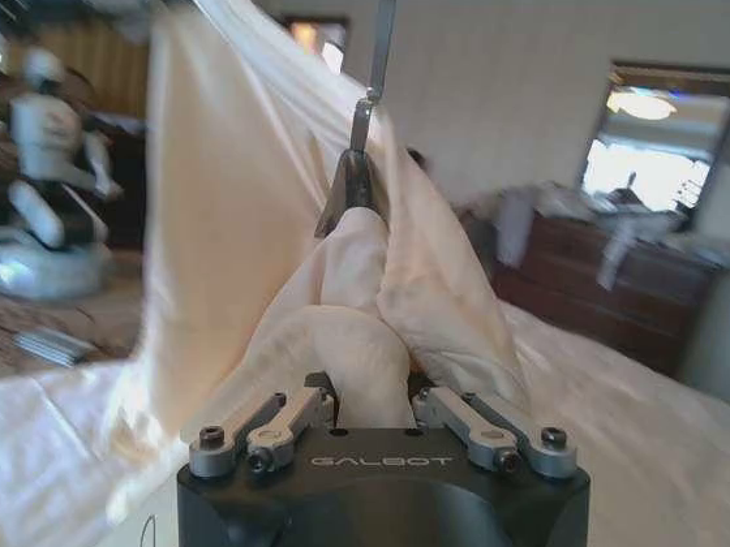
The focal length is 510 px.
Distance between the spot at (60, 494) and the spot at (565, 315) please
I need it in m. 2.96
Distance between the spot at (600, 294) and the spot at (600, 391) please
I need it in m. 1.88
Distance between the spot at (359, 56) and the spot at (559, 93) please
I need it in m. 1.87
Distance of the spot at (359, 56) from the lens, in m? 4.54
